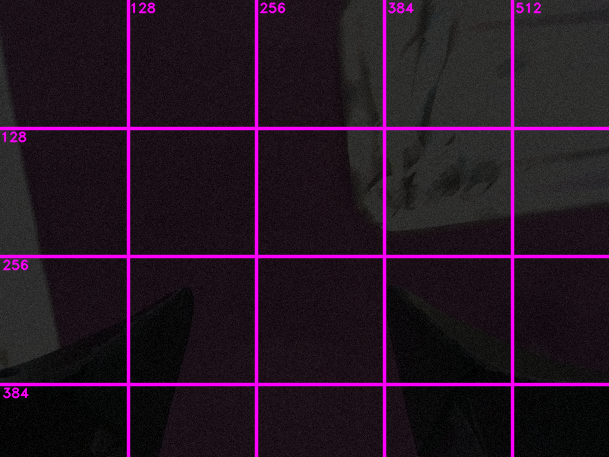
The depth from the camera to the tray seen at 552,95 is 25.3 cm.
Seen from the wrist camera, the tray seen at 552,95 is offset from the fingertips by 17.6 cm right.
